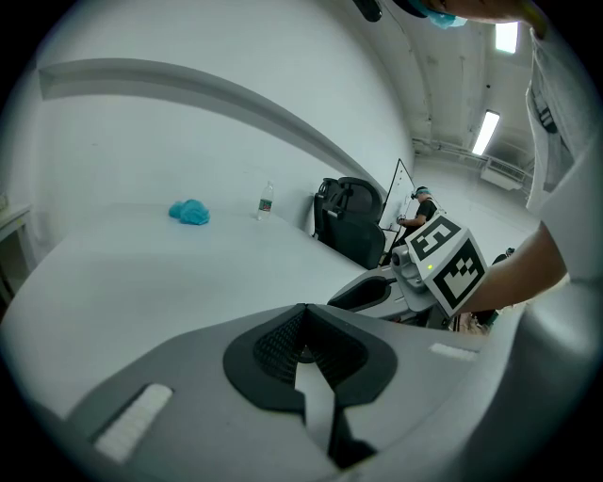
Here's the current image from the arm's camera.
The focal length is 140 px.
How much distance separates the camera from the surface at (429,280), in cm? 9.0 centimetres
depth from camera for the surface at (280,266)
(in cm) 40.0 centimetres
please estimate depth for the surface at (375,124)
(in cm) 138.7 centimetres
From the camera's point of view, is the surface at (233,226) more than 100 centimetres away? no
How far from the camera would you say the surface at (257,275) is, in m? 0.331 metres
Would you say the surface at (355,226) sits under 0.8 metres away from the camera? yes
